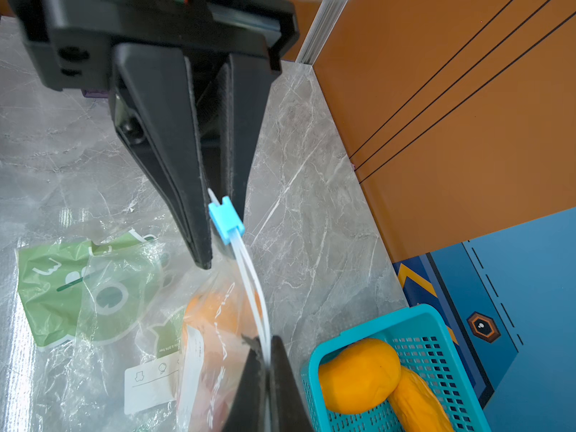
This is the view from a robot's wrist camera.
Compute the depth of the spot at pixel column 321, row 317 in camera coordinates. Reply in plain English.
The spot at pixel column 321, row 317 sits about 452 mm away.
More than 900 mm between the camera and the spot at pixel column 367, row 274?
No.
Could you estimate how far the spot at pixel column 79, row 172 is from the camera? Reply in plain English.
Somewhere near 366 mm.
